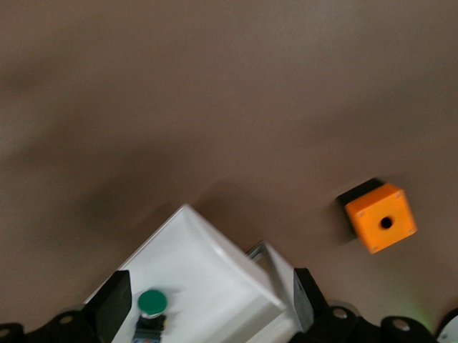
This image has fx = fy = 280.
Can you estimate how wide the green-capped button at pixel x=153, y=300 actually is? [centimeters] Answer: 3.8 centimeters
Estimate depth: the green-capped button at pixel x=153, y=300. [centimeters] Answer: 37.1 centimeters
